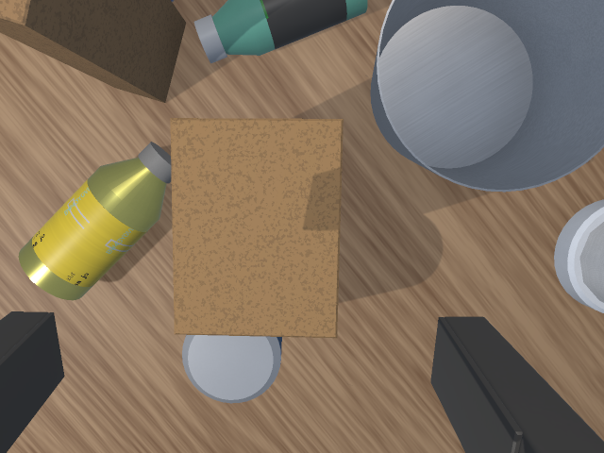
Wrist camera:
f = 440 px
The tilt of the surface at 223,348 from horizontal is 0 deg.
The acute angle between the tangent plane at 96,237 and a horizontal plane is 21 deg.
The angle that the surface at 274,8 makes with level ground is 10 deg.
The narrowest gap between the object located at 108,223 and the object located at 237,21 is 7 centimetres.
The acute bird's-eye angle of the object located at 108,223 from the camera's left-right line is 44 deg.
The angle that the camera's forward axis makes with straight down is 7 deg.
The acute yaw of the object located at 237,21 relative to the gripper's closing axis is 21 deg.
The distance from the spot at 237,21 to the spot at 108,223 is 16 centimetres.
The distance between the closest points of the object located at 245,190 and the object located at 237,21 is 6 centimetres.
